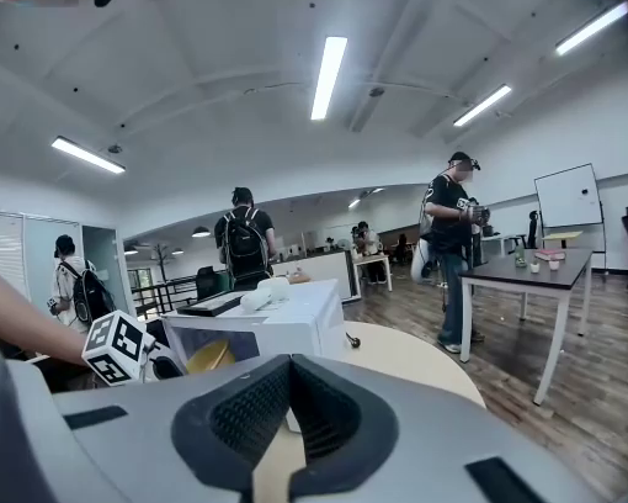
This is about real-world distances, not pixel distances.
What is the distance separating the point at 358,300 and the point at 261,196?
2.807 metres

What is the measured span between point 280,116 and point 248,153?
38.54 inches

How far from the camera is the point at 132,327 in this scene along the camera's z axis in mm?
184

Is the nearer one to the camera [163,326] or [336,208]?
[163,326]

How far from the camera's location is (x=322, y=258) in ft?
11.479

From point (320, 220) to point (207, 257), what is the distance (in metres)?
3.433

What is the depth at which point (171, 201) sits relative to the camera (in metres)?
3.098

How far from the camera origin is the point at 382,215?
18.878ft

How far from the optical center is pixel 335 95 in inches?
110.69

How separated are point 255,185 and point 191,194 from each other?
1317 millimetres

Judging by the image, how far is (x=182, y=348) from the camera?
0.409 meters

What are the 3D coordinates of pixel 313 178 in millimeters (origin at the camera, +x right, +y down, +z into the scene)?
(5, -1444, 3572)

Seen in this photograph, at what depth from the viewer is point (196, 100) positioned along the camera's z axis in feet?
7.202

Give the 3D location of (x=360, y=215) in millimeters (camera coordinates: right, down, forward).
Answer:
(1411, -1108, 5637)

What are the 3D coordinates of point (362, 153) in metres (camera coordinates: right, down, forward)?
(1.062, -2.082, 3.748)

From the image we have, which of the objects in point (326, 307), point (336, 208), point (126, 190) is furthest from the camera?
point (336, 208)

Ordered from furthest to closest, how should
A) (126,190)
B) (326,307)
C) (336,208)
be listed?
(336,208) > (126,190) > (326,307)

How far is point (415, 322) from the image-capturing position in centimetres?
225.9

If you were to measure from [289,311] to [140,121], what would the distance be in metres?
4.039

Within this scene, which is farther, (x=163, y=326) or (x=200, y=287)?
(x=200, y=287)

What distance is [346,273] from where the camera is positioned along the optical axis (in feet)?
11.686

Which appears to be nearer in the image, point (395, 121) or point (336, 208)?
point (395, 121)

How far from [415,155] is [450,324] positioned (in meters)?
3.953
